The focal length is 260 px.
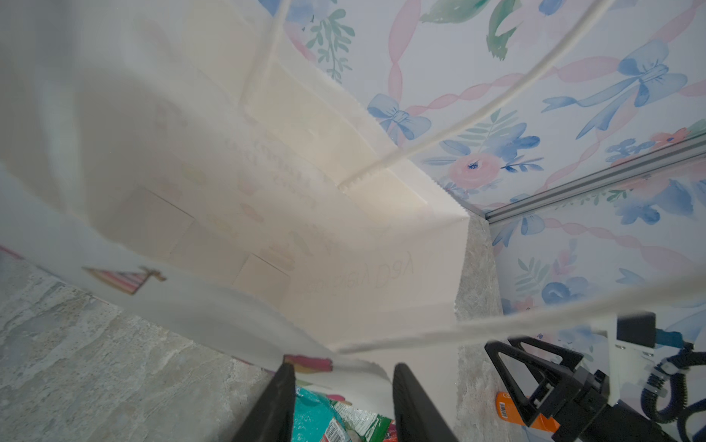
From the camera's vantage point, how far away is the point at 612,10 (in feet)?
1.228

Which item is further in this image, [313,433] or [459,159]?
[459,159]

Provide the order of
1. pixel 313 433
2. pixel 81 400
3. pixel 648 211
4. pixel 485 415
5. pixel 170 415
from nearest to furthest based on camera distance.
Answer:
pixel 81 400, pixel 170 415, pixel 313 433, pixel 485 415, pixel 648 211

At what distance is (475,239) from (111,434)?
0.767 m

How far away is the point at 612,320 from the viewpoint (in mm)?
265

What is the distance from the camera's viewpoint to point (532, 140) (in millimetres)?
582

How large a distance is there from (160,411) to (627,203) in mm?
949

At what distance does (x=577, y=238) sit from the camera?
67.6 centimetres

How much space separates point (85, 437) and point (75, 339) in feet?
0.261

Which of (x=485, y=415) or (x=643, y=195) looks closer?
(x=485, y=415)

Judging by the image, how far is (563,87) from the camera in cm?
47.2

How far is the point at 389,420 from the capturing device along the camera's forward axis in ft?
1.147

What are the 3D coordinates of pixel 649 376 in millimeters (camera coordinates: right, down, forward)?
(283, 139, 247)

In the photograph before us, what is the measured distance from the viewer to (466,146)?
1.973 ft

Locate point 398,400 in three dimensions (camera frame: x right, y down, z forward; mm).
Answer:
(15, 55, 83)

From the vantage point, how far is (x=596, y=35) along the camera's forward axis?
40.0cm

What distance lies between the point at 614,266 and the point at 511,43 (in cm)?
55.0

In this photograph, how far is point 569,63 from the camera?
43.5 cm

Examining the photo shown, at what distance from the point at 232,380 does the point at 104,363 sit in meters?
0.119

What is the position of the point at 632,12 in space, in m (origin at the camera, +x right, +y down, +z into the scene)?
(0.388, -0.271, 0.375)

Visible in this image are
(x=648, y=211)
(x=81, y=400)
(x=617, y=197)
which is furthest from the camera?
(x=617, y=197)

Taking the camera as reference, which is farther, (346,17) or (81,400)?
(346,17)

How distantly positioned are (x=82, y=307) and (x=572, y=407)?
0.484 metres
